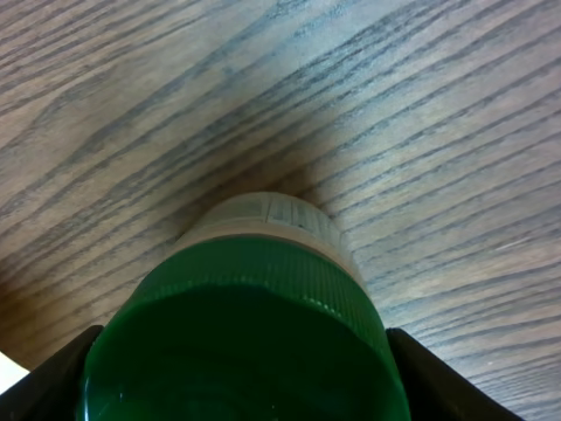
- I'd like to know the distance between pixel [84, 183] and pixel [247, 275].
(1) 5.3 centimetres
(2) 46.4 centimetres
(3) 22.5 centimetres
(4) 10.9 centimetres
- (4) 10.9 centimetres
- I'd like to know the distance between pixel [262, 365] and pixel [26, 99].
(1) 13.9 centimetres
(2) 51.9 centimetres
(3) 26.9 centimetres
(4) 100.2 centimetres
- (1) 13.9 centimetres
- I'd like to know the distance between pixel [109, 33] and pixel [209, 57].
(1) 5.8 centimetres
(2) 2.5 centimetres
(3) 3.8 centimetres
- (3) 3.8 centimetres
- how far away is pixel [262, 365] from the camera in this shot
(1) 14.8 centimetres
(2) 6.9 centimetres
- (2) 6.9 centimetres
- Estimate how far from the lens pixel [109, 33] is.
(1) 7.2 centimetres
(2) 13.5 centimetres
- (2) 13.5 centimetres
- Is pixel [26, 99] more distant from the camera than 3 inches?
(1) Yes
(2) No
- (1) Yes
